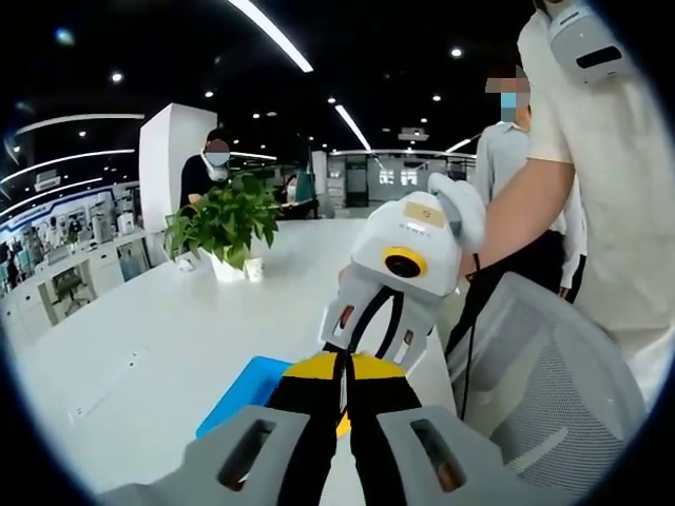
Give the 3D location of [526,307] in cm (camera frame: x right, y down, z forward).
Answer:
(29.1, 8.2, 25.3)

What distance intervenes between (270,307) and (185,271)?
1.786ft

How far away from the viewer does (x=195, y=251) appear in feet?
1.972

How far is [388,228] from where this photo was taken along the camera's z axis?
12.6cm

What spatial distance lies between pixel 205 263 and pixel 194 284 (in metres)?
0.247

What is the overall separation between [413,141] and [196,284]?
5.221 m

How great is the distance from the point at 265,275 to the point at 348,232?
0.667 metres

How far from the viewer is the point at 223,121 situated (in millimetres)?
3153

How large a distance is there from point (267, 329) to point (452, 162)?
5.603 m

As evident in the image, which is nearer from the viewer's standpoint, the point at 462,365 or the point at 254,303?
the point at 462,365

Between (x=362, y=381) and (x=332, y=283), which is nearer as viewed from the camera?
(x=362, y=381)

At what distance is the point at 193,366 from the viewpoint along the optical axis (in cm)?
30.4

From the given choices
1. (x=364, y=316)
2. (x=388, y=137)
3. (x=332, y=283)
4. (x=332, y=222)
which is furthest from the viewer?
(x=388, y=137)

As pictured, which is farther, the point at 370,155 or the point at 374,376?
the point at 370,155

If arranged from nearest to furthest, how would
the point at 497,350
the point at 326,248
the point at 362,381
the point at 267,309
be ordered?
the point at 362,381 → the point at 497,350 → the point at 267,309 → the point at 326,248

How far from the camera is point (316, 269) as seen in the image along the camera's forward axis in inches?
29.56

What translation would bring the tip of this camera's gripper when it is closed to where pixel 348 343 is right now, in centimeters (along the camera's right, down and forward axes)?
(0.2, 0.5, 3.7)

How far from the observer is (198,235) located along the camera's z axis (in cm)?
54.0

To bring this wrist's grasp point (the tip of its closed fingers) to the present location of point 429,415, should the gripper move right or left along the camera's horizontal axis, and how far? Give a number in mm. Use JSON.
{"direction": "right", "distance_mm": 25}

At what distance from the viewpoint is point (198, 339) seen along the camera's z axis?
1.245ft

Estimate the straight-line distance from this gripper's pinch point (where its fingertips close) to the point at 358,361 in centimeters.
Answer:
1.6

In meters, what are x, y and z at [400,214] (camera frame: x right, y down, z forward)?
(0.034, -0.024, 0.126)

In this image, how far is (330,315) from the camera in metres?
0.161

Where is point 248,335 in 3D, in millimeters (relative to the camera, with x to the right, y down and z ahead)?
(-190, 165, 408)

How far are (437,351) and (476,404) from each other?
12.8cm

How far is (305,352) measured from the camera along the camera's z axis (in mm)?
368

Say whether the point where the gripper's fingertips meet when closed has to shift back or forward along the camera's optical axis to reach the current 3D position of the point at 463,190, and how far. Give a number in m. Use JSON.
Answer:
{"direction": "forward", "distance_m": 0.019}
